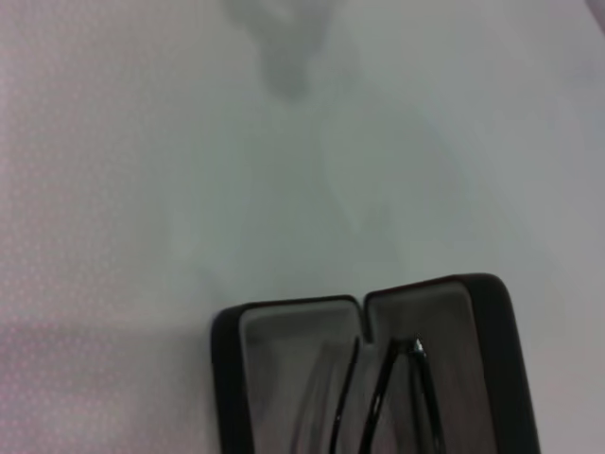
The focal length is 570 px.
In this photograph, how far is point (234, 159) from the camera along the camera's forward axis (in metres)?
0.220

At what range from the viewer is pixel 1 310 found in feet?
0.508

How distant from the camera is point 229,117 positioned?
22.2 cm

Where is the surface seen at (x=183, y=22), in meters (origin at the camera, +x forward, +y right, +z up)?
(0.215, -0.047, 0.077)

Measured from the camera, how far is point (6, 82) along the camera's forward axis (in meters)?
0.167

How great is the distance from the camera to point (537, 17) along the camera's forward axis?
19.10 inches

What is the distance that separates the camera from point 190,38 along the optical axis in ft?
0.710

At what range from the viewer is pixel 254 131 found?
9.03 inches

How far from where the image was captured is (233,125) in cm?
22.3

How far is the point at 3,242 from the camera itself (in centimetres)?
15.9

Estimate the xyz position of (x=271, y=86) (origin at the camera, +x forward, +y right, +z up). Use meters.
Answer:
(0.240, -0.016, 0.060)
